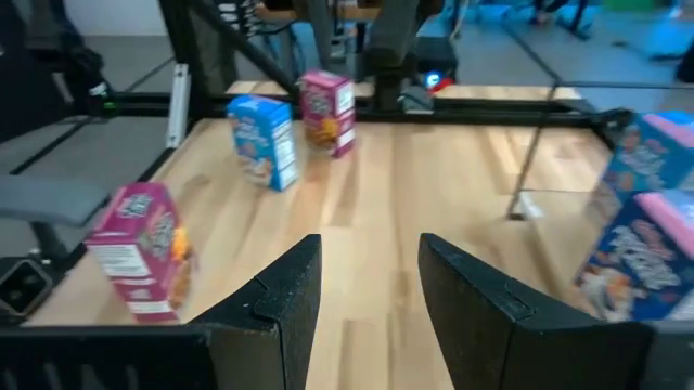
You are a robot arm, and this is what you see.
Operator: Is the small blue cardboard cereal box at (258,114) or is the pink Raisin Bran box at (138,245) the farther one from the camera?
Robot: Looks like the small blue cardboard cereal box.
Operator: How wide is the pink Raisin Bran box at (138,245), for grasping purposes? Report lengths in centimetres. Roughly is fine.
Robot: Approximately 8 cm.
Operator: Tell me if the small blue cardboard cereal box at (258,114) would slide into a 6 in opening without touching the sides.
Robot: Yep
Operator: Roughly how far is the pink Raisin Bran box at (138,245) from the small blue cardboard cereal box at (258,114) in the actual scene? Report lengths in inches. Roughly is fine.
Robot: They're about 9 in apart.
